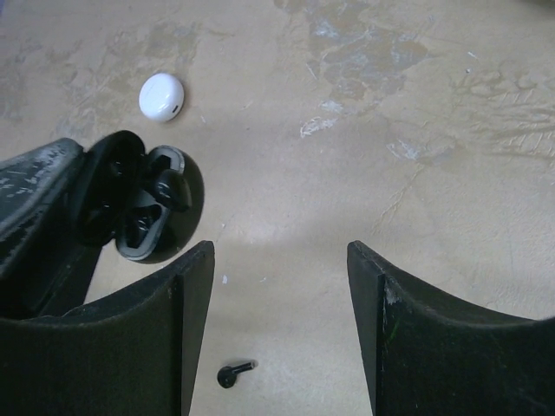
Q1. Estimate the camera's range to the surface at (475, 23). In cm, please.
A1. 24.9 cm

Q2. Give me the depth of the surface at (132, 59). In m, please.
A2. 0.388 m

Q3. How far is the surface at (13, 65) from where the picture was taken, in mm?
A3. 482 mm

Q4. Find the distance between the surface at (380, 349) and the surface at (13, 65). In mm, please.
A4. 617 mm

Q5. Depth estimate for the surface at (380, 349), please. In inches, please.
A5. 3.9 in

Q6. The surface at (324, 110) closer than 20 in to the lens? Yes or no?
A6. yes

